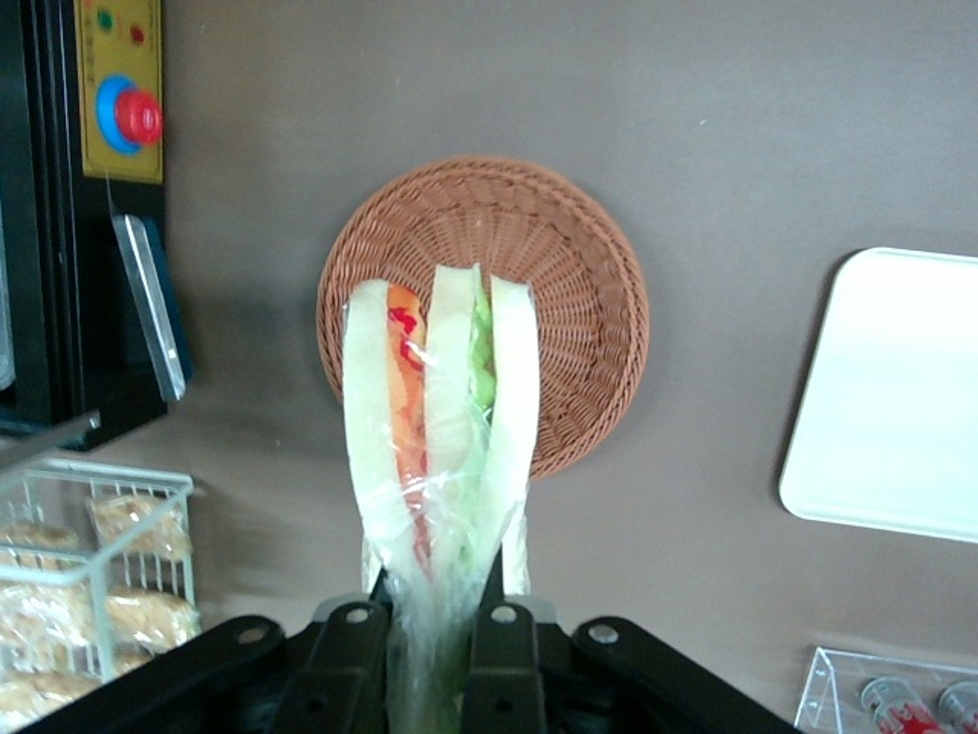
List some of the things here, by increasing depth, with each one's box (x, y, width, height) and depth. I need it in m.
black toaster oven: [0, 0, 167, 448]; 0.450 m
clear plastic container: [0, 211, 15, 179]; 0.483 m
brown wicker basket: [318, 156, 331, 323]; 0.528 m
white tray: [781, 248, 197, 293]; 0.558 m
white wire basket: [0, 459, 196, 223]; 0.559 m
packaged bread: [0, 583, 96, 68]; 0.575 m
packaged bread: [0, 520, 79, 50]; 0.620 m
packaged bread: [90, 495, 103, 66]; 0.635 m
packaged bread: [107, 587, 93, 66]; 0.641 m
clear plastic container: [795, 647, 183, 87]; 0.649 m

